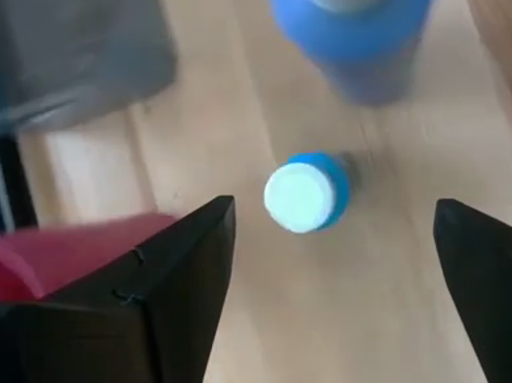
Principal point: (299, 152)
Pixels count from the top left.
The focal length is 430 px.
**from the fingertips to the red cup, what's the x, y, z offset in centimetres? axes are x forward, y left, z up.**
(4.6, 11.5, -2.4)

